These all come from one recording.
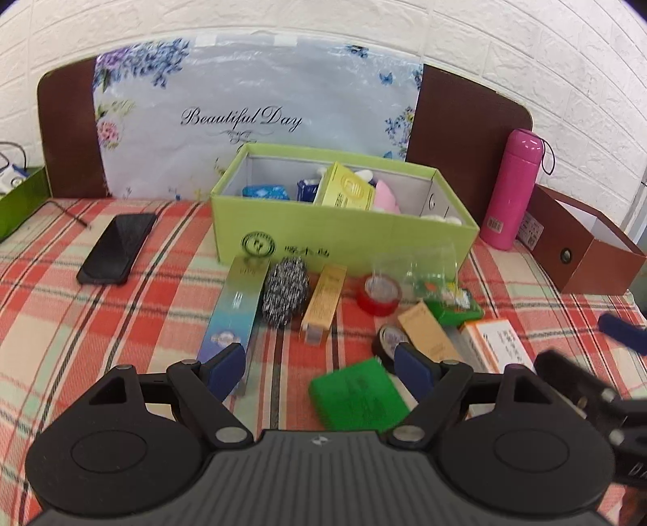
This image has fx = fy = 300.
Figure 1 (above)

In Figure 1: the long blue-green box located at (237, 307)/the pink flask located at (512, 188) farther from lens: pink flask
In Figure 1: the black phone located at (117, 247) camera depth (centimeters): 31
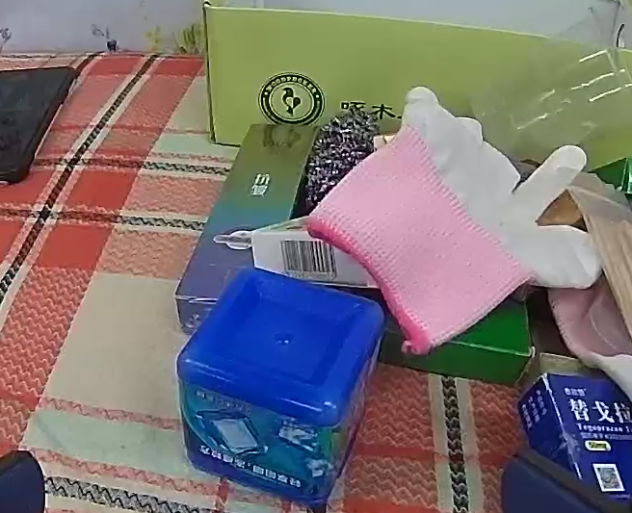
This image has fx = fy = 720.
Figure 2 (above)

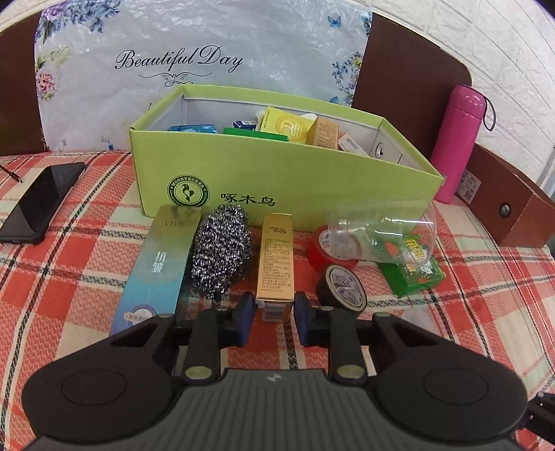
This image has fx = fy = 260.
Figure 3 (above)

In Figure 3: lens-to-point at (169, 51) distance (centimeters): 24
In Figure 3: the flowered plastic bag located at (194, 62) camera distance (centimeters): 26
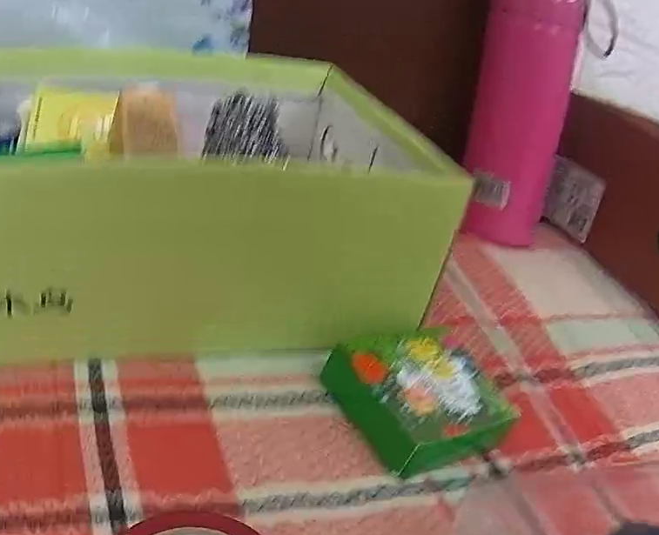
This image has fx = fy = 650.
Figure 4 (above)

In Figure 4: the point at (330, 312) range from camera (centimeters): 27
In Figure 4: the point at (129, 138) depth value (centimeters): 25
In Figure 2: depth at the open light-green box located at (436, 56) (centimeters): 36
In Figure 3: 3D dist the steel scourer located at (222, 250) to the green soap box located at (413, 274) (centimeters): 17
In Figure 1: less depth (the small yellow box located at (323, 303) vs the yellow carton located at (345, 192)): small yellow box
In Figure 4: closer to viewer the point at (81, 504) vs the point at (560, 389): point at (81, 504)
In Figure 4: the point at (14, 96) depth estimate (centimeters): 31
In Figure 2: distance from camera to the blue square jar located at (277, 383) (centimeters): 21
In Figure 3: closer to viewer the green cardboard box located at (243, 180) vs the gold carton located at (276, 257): gold carton
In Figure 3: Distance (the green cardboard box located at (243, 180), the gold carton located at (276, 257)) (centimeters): 7
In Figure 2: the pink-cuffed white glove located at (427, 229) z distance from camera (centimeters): 25
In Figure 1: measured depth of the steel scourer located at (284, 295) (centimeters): 26
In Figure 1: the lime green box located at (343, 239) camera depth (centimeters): 30
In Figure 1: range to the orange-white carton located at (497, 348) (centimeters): 26
